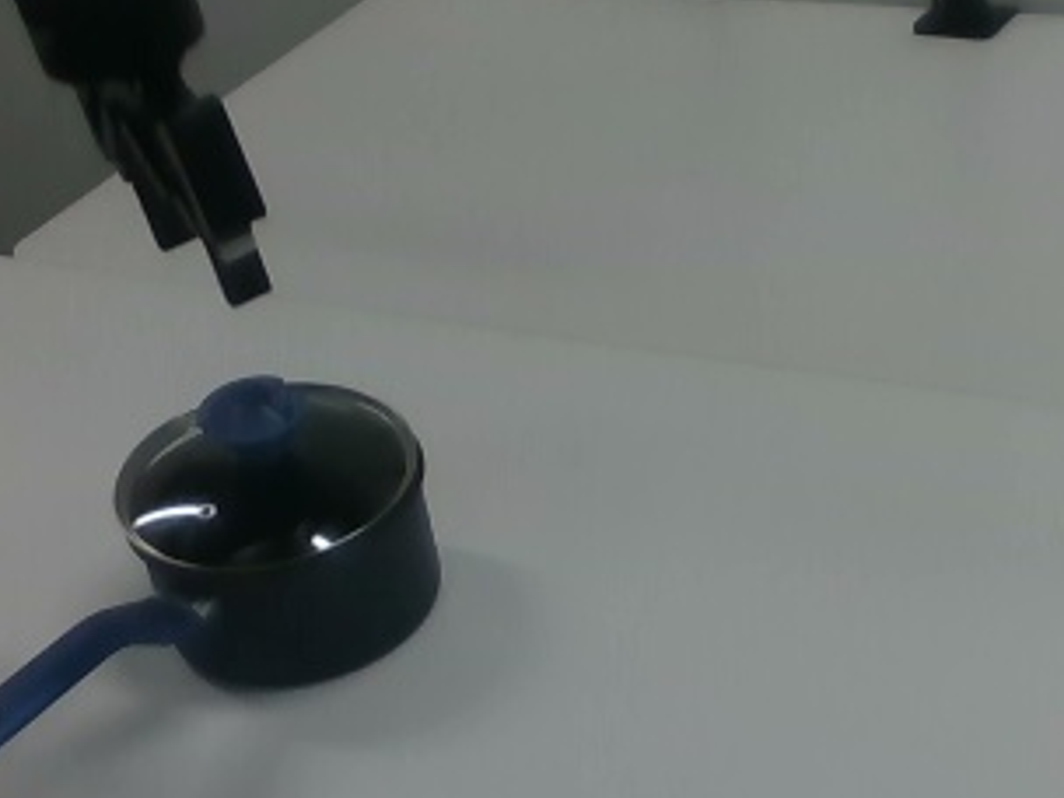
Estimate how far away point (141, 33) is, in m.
0.92
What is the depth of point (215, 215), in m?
0.94
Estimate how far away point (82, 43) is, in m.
0.92
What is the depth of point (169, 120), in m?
0.92
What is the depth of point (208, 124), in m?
0.93
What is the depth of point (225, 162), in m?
0.93
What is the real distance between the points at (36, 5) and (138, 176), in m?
0.13
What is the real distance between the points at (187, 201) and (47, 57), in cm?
8.6
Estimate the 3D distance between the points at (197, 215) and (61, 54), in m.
0.09
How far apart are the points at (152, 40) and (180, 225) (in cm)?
14.3
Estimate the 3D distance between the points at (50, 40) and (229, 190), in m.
0.10
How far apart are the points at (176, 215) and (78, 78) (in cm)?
12.8
